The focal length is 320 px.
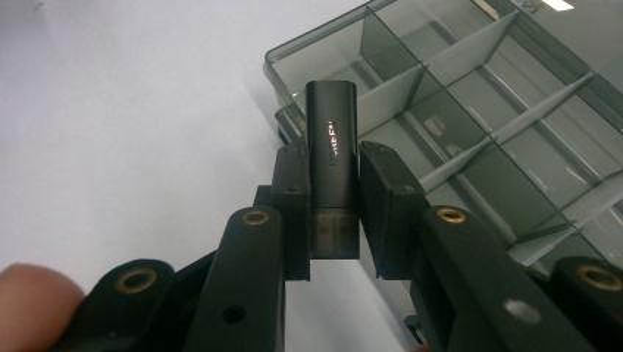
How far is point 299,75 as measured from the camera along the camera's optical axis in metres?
0.18

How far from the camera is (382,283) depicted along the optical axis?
0.525 ft

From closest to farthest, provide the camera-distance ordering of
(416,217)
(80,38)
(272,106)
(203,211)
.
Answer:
(416,217), (203,211), (272,106), (80,38)

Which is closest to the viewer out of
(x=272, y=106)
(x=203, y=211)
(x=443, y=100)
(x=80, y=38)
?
(x=443, y=100)

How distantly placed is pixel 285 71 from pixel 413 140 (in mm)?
83

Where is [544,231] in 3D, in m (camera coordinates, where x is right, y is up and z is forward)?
(0.104, -0.025, 0.141)

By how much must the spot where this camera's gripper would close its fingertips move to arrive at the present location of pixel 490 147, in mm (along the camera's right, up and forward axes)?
(72, 19, 32)

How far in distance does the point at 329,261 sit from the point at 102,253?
124 mm

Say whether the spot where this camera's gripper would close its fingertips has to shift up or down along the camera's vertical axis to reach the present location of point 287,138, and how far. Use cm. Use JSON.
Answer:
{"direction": "up", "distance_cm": 2.6}

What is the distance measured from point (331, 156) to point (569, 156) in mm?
162

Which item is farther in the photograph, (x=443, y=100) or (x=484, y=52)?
(x=484, y=52)

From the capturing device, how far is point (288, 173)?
8.5 cm

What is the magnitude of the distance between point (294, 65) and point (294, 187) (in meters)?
0.12

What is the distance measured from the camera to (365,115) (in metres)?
0.17

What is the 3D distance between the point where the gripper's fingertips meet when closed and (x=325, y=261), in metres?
0.07

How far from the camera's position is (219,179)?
185 mm

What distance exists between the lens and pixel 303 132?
154mm

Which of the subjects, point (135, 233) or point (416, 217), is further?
point (135, 233)

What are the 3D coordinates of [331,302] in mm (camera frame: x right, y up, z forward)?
(10, -63, 158)

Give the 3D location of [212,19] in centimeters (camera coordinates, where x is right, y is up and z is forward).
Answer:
(-7.1, 11.3, 22.9)

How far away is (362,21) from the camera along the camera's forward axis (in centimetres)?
17.7

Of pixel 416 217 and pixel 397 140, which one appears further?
pixel 397 140

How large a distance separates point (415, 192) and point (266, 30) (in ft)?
0.63

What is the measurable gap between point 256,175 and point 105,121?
0.11 m

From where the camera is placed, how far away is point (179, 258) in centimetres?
17.0

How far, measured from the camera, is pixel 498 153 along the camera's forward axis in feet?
0.46

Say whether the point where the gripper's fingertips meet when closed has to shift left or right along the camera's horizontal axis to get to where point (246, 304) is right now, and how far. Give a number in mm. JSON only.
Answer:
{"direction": "left", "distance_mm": 19}
